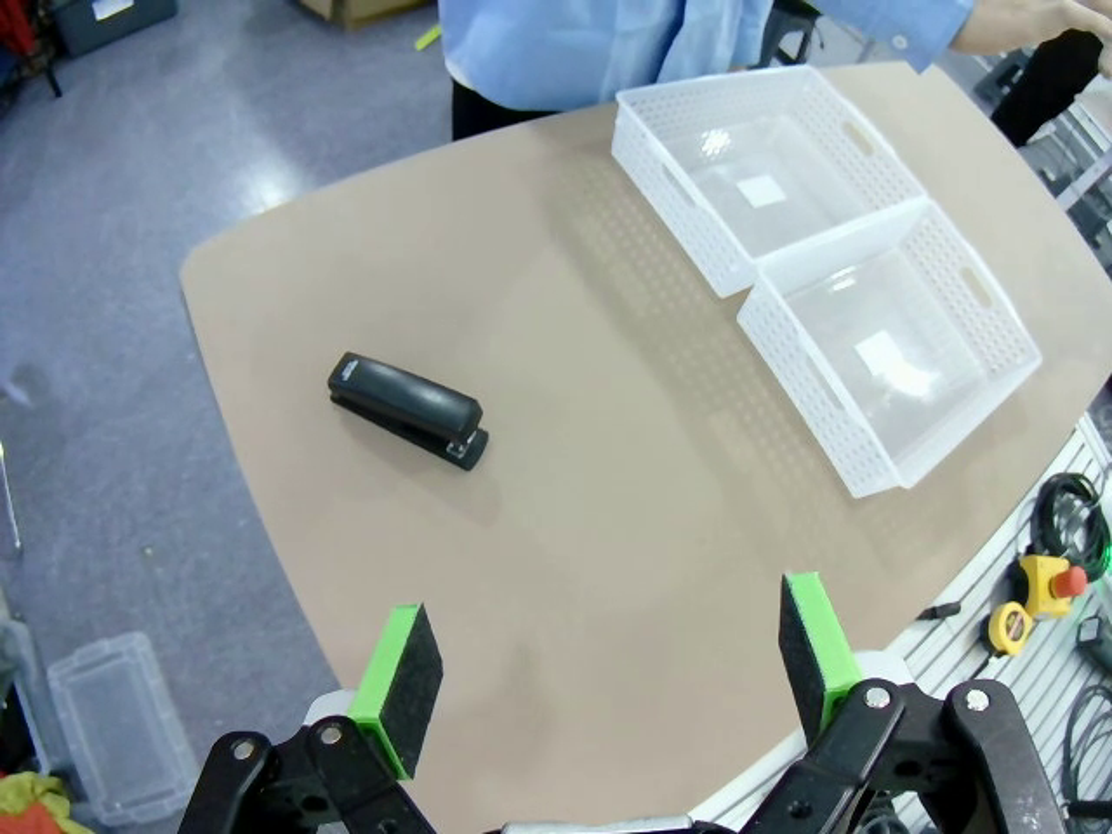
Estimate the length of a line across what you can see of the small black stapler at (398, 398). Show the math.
Real size: about 12.1 cm
Endpoints: (335, 367), (486, 442)
Size in pixels = sqrt((486 - 335)^2 + (442 - 367)^2) = 169 px
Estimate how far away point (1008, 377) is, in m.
0.528
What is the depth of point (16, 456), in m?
1.211
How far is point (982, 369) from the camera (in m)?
0.587
